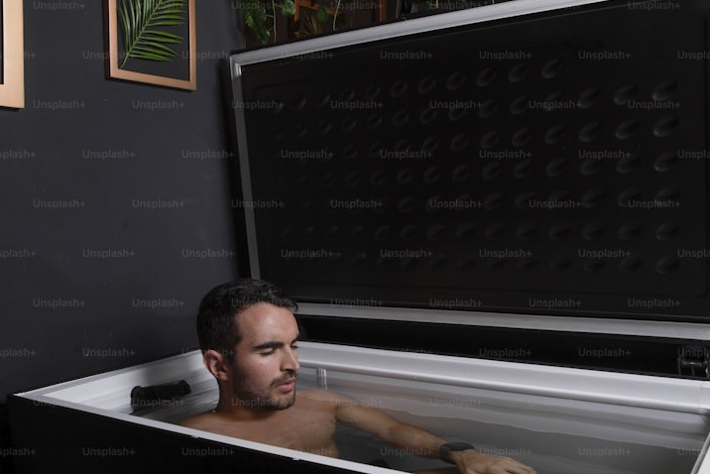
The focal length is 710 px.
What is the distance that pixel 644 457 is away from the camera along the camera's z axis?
4.64 ft

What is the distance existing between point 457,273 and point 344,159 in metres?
0.44

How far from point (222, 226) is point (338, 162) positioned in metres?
0.51

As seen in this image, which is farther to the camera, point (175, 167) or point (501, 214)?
point (175, 167)

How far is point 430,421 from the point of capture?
1726 mm

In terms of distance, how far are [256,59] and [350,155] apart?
416 millimetres

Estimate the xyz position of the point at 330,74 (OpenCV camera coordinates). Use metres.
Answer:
(-0.06, -0.43, 1.90)

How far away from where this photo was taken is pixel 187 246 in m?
2.12

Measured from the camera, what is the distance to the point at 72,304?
1.80m

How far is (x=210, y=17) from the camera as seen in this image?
7.23 feet

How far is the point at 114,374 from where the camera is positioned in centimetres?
178

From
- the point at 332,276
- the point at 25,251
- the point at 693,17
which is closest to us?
the point at 693,17

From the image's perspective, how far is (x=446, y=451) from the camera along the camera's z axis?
1541 millimetres

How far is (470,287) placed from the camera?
5.83 ft

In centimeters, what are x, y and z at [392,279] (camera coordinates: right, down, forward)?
(10, 11, 191)

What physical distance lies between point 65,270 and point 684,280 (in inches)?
56.9

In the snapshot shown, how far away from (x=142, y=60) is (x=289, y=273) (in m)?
0.72

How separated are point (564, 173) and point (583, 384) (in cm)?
47

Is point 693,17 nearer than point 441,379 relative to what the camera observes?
Yes

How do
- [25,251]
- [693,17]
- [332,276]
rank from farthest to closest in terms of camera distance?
[332,276]
[25,251]
[693,17]

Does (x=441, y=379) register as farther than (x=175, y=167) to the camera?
No

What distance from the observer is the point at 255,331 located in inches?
64.5

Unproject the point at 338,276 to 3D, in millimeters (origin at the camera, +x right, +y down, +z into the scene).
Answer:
(-46, 112, 2003)
